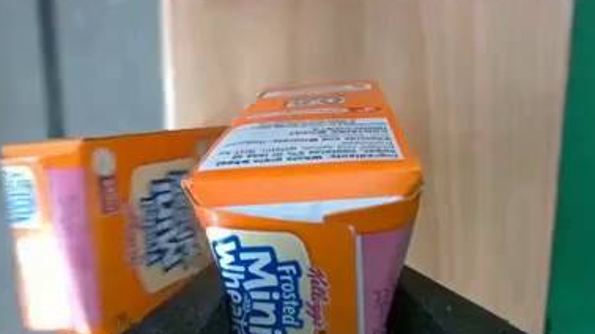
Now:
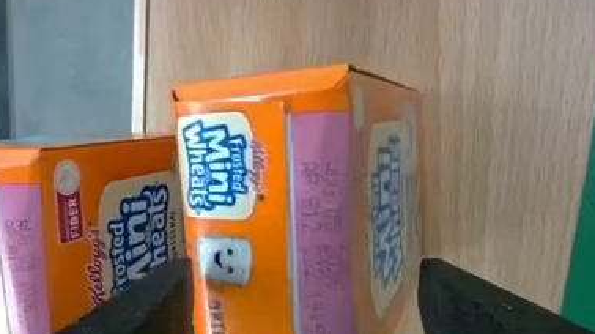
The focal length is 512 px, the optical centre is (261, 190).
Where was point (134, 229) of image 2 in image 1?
[162, 205]
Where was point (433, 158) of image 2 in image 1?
[425, 136]
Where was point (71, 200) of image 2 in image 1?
[108, 180]
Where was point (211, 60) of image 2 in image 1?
[227, 64]
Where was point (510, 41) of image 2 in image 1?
[485, 26]
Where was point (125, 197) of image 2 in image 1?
[152, 179]
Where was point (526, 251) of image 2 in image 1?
[514, 214]
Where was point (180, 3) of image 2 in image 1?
[198, 17]
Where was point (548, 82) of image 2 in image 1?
[521, 60]
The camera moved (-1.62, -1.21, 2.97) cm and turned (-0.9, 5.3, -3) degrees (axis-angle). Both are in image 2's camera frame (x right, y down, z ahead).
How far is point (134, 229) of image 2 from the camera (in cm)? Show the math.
In image 1: (162, 205)
Lens distortion: small
With the camera's turn undone = (162, 205) rotated by (0.9, -5.3, 3) degrees = (111, 191)
Parallax in y = 191 − 229 = -38 px
Pixels from centre = 191 − 190 = 1 px
Depth = (focal length × move down − pixels from centre × move ahead) / parallax = (512 × (-1.21) − 1 × 2.97) / (-38) = (-619.52 − 2.97) / (-38) = -622.49 / (-38) = 16.4 cm
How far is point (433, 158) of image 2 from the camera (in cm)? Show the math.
In image 1: (425, 136)
Lens distortion: small
With the camera's turn undone = (425, 136) rotated by (0.9, -5.3, 3) degrees = (377, 137)
Parallax in x = 377 − 433 = -56 px
Pixels from centre = 377 − 261 = 116 px
Depth = (focal length × move right − pixels from centre × move ahead) / parallax = (512 × (-1.62) − 116 × 2.97) / (-56) = (-829.44 − 344.52) / (-56) = -1173.96 / (-56) = 21.0 cm
